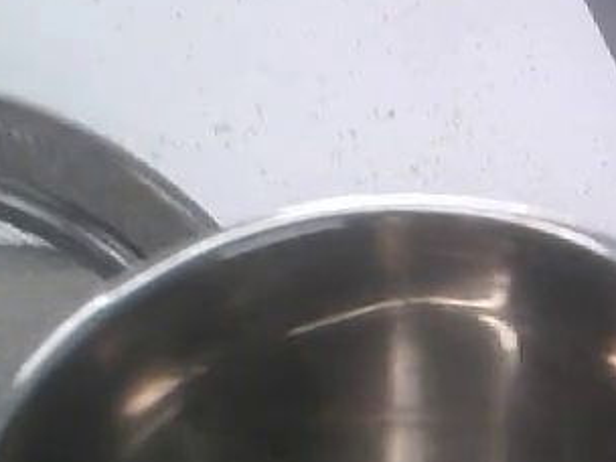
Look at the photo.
I need to know which of the surface at (23,240) and the surface at (296,126) is farther from the camera.
A: the surface at (296,126)
B: the surface at (23,240)
A

Tell me whether the surface at (386,37) is closer to the camera than the surface at (90,116).
A: No
B: Yes
A

Say how far the surface at (304,15) is from the surface at (386,37).
A: 8.0 centimetres
B: 4.8 centimetres
B

dist the surface at (296,126) to the surface at (90,116)?
A: 9.4 centimetres
B: 6.4 centimetres
C: 4.4 centimetres
A

The surface at (304,15) is how far from the camera?
A: 51.0 centimetres
B: 14.3 centimetres
C: 96.4 centimetres
D: 27.0 centimetres
A

Quick one: depth of the surface at (309,80)?
A: 69.8 centimetres
B: 48.2 centimetres
B

Does the surface at (361,33) sit beyond the 110 centimetres mark from the camera?
A: Yes
B: No
B

